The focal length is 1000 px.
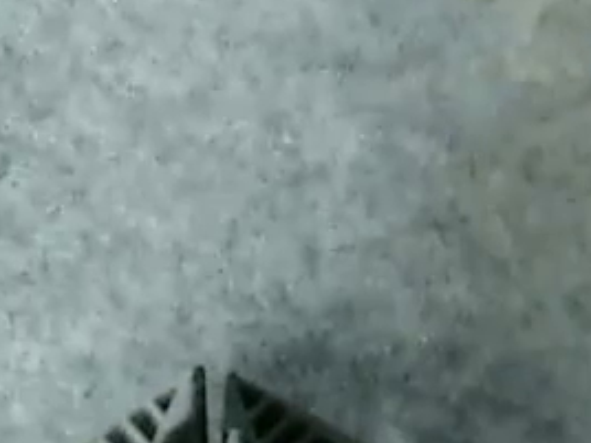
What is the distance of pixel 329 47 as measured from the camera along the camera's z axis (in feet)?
0.547

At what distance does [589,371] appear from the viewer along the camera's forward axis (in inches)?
6.47

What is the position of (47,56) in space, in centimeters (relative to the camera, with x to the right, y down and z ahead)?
(-4.0, -2.7, 16.0)

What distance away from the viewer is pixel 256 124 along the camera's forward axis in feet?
0.536

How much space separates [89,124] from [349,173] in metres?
0.043

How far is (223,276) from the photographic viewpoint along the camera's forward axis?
161mm

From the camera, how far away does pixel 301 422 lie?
0.125 meters

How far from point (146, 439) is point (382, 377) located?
52mm

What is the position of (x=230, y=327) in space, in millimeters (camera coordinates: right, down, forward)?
(-10, 17, 162)

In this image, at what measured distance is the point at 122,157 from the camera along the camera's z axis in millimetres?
160

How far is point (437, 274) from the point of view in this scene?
0.539 feet

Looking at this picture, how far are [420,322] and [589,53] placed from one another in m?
0.054

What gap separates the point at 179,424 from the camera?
0.126 m

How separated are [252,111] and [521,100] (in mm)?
45

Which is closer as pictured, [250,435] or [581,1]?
[250,435]

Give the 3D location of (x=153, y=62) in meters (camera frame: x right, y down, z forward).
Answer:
(-0.023, -0.026, 0.162)

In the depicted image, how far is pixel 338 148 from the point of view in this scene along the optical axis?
0.165m

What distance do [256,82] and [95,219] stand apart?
0.113 feet
